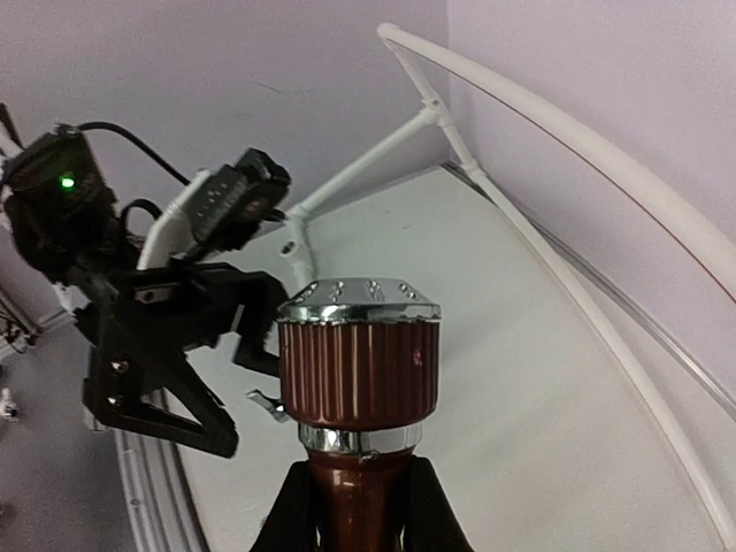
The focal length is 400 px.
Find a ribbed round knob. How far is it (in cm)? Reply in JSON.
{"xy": [359, 338], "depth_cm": 7.7}
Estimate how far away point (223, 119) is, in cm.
63.8
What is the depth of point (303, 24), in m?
0.590
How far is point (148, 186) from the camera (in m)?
0.639
